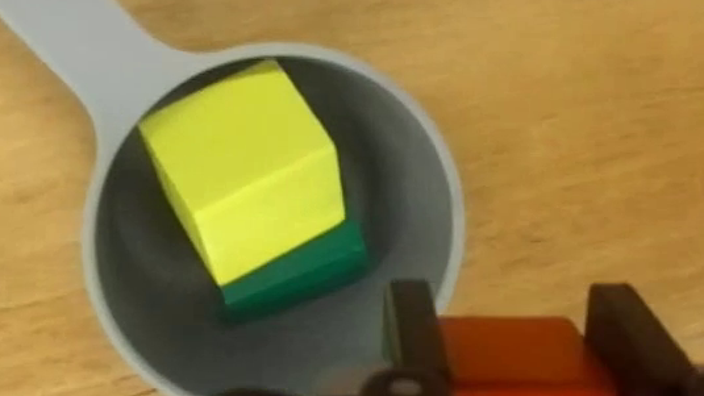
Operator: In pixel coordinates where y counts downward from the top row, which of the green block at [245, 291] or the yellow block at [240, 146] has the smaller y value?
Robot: The yellow block
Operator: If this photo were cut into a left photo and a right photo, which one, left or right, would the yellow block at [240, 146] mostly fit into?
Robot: Left
